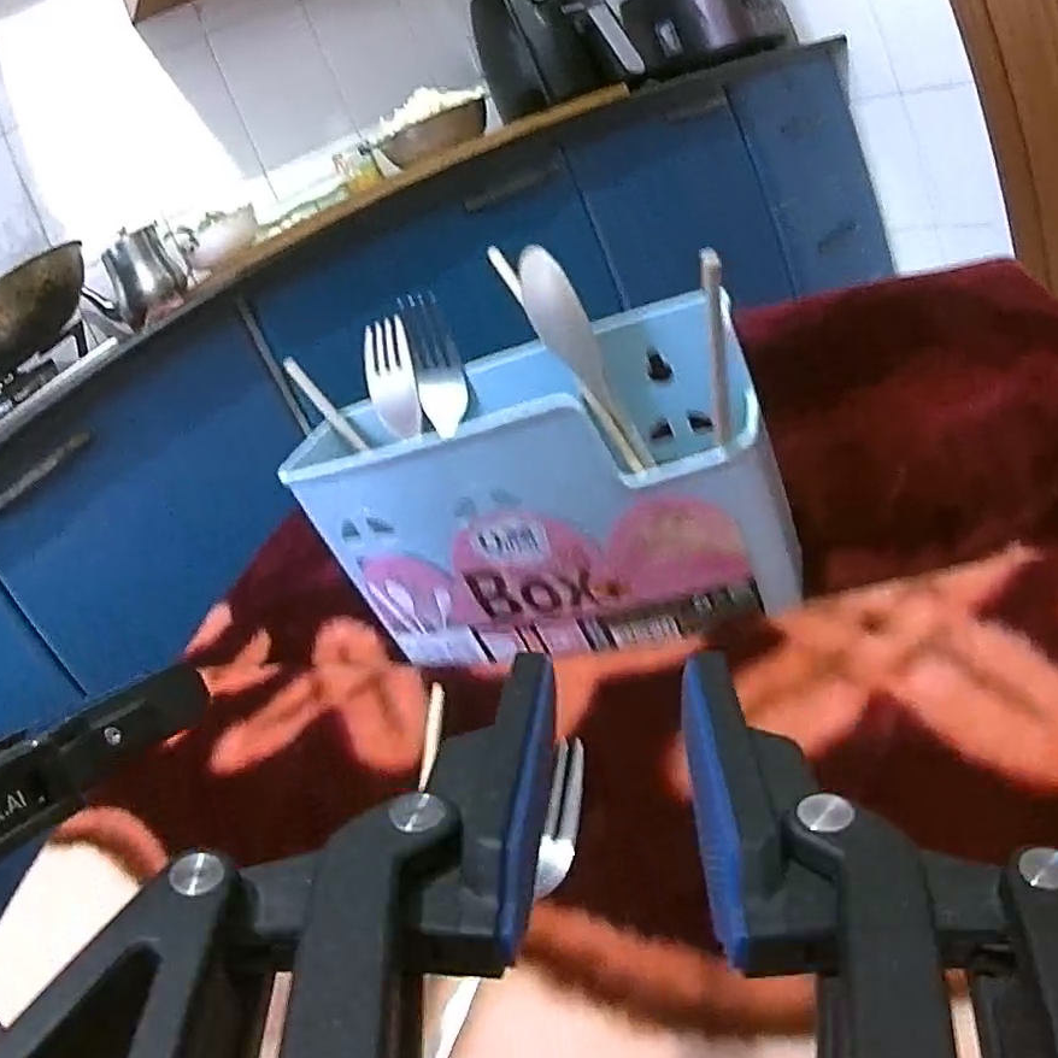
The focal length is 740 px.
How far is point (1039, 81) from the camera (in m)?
1.032
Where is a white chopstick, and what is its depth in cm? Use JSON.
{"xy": [312, 393], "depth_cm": 32.5}
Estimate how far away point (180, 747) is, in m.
0.330
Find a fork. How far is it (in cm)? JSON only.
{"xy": [386, 350], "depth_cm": 31.9}
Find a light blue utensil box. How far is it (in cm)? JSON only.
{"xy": [500, 540], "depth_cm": 27.0}
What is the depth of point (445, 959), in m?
0.066
